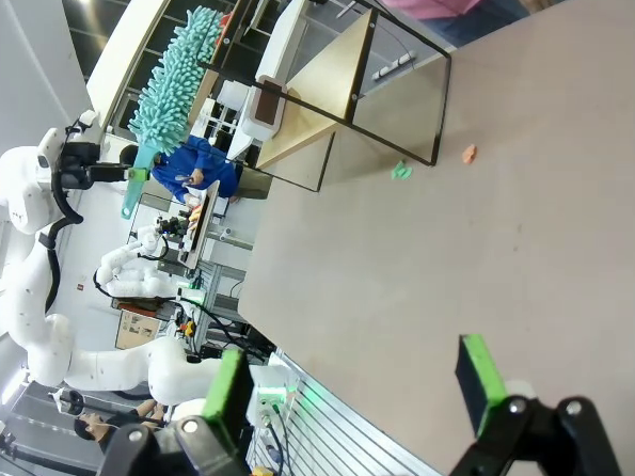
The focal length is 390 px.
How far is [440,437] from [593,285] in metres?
0.233

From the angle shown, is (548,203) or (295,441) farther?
(295,441)

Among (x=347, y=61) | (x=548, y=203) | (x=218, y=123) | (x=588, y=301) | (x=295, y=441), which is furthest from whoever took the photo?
(x=218, y=123)

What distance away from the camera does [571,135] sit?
0.339 metres

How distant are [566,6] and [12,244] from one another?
4.189 meters

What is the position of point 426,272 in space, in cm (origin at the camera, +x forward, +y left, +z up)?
(50.1, -14.5, -4.6)

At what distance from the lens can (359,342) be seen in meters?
0.588

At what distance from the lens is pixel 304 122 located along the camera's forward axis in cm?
58.3

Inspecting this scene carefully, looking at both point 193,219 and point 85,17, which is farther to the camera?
point 85,17

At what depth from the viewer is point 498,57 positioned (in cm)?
46.3

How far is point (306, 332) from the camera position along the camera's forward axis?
0.747m

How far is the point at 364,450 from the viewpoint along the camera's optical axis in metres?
0.632

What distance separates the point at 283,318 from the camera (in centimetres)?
86.0

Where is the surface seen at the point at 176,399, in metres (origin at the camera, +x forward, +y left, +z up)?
(0.869, 0.349, -0.405)

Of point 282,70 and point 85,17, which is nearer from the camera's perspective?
point 282,70

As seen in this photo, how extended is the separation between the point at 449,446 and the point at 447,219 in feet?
0.925

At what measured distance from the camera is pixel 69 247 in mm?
4037

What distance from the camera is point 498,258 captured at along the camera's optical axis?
0.397 metres

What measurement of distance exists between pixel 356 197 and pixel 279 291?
33.8cm

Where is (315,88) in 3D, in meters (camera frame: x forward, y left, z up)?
(0.599, 0.002, 0.243)

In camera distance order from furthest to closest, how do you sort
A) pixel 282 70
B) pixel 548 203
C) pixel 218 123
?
pixel 218 123
pixel 282 70
pixel 548 203

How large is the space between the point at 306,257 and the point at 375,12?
52.1cm

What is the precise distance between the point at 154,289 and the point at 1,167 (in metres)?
1.897
